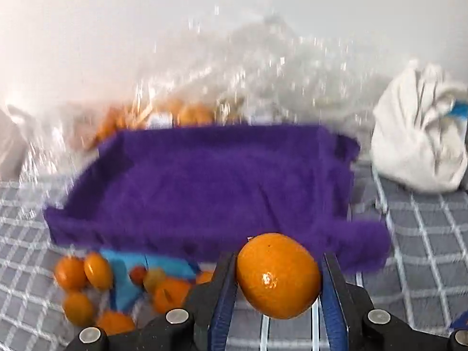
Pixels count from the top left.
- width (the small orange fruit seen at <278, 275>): 3.4 cm.
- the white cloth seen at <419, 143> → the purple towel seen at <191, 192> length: 28.5 cm.
